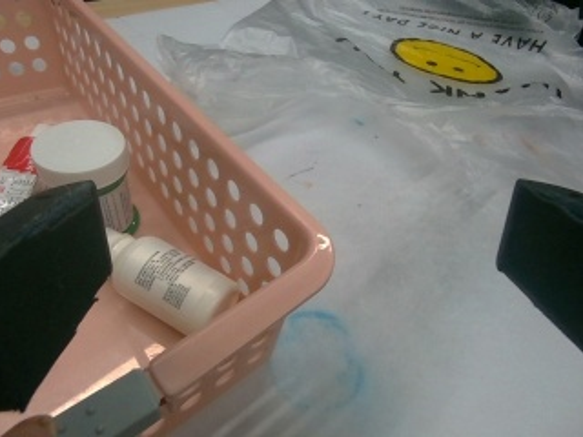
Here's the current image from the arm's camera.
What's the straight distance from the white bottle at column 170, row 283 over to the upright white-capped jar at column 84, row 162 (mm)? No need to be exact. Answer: ~66 mm
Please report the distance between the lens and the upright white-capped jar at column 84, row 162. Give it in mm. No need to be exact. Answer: ~171 mm
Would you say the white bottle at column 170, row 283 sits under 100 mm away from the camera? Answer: no
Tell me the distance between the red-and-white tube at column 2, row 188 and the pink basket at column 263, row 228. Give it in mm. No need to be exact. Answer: ~151 mm
